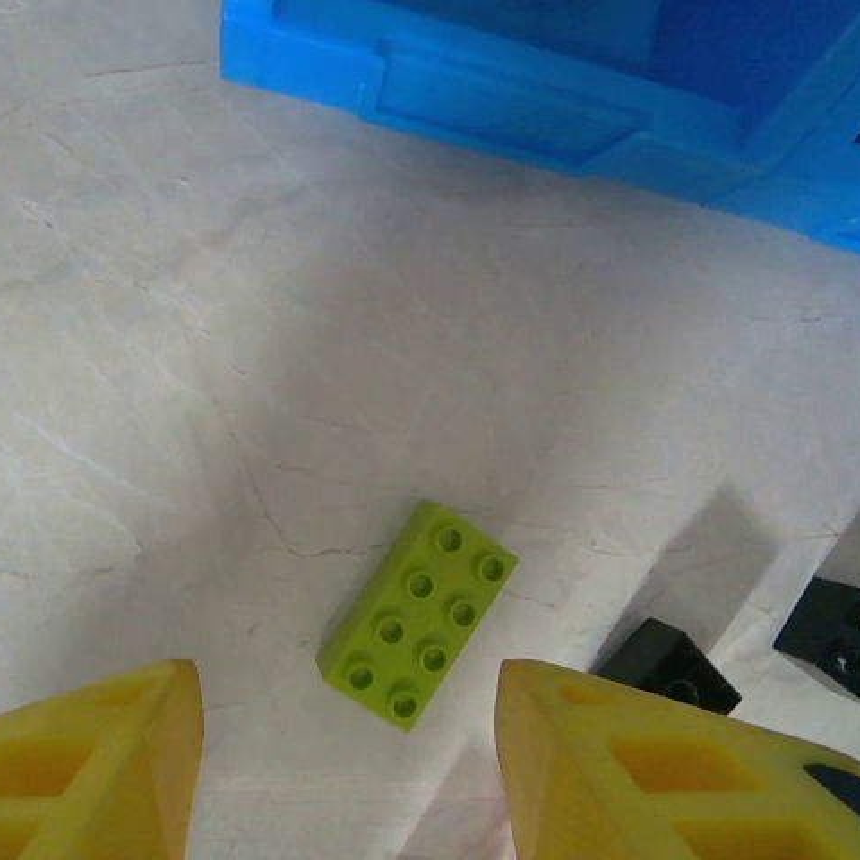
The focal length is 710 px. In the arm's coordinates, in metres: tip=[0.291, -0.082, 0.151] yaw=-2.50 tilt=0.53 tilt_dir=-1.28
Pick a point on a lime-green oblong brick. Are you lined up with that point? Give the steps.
Lime-green oblong brick: pixel (420, 611)
Where the gripper would land: (262, 559)
Offset right in the image ≈ 0.046 m
Offset up in the image ≈ -0.014 m
Image right, in the arm's axes = (cos(yaw), sin(yaw)) = (cos(-2.50), sin(-2.50)) = (-0.801, -0.598)
Image up, in the arm's axes = (-sin(yaw), cos(yaw)) = (0.598, -0.801)
Move = offset right × image right + offset up × image up = 0.046 × (-0.801, -0.598) + (-0.014) × (0.598, -0.801) = (-0.045, -0.016) m
Goal = tip + move = (0.291, -0.082) + (-0.045, -0.016) = (0.246, -0.098) m
Length of the move = √((-0.045)² + (-0.016)²) = 0.048 m
Lined up (within 0.02 m)? 0.048 ≥ 0.02, so no
